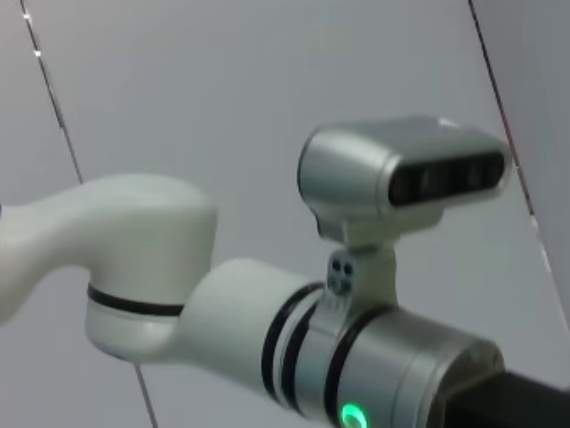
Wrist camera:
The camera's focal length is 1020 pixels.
A string stretched from the surface at x=104, y=84 to the surface at x=89, y=398 would measure 266 mm.
The depth of the surface at x=89, y=398 exceeds that of the surface at x=95, y=332 by 336 mm.
Judging by eye, the surface at x=401, y=264 is 949 mm from the camera.
In this image, the depth of the surface at x=199, y=335 is roughly 504 mm.
Looking at the surface at x=104, y=84 and the surface at x=82, y=213, what sits nearer the lens is the surface at x=82, y=213.
